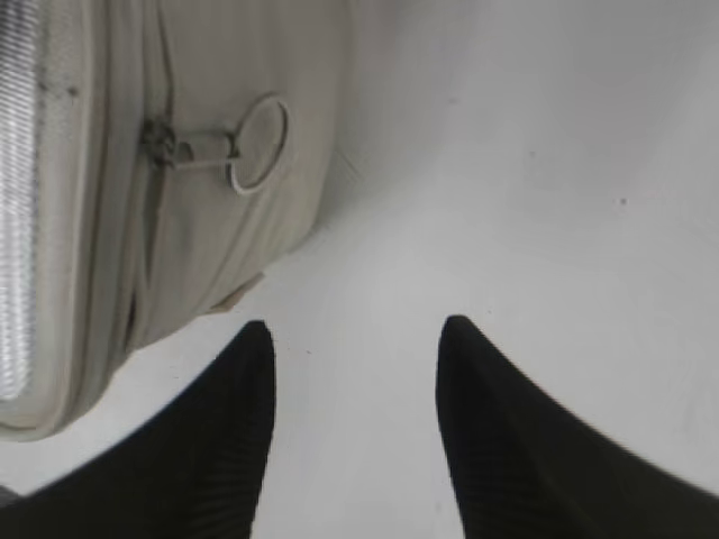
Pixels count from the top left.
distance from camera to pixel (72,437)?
379 millimeters.
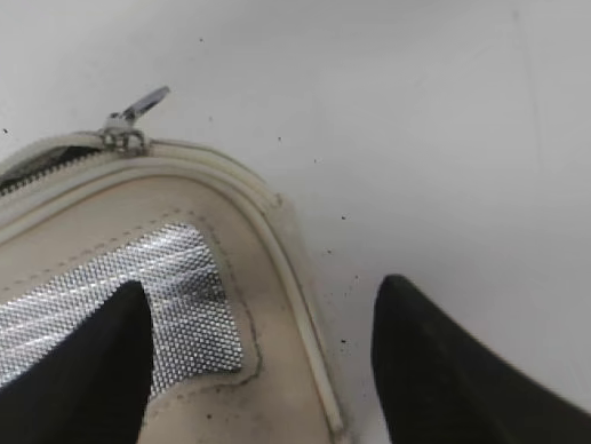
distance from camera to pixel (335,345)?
297 millimeters.
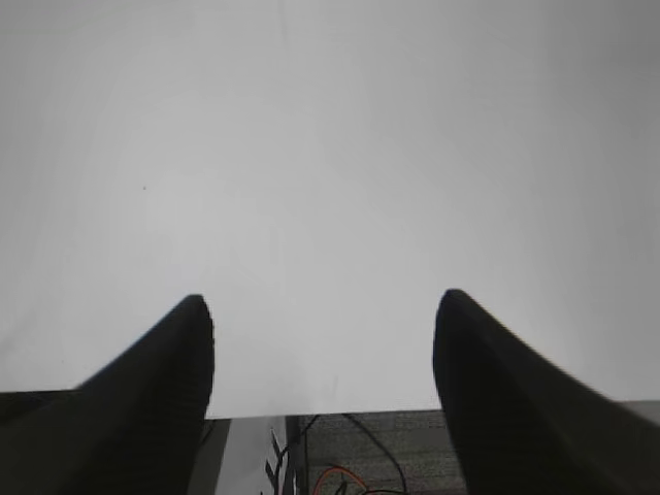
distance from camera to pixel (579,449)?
63 millimeters.
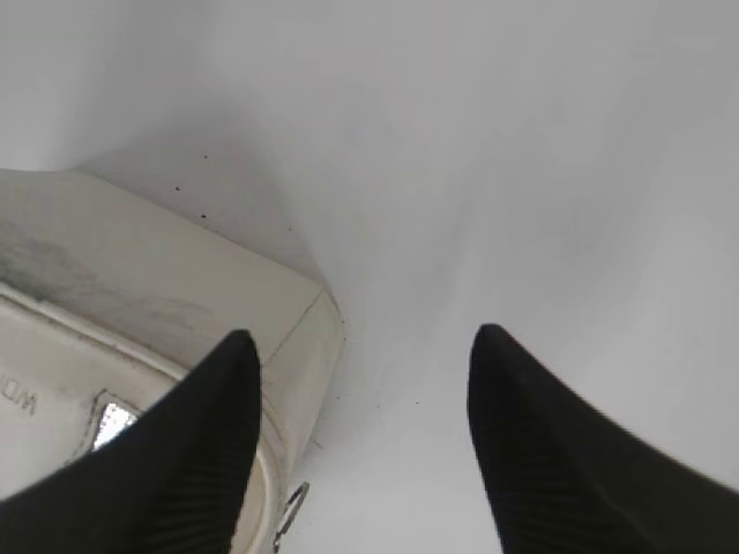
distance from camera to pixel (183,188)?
298 millimeters.
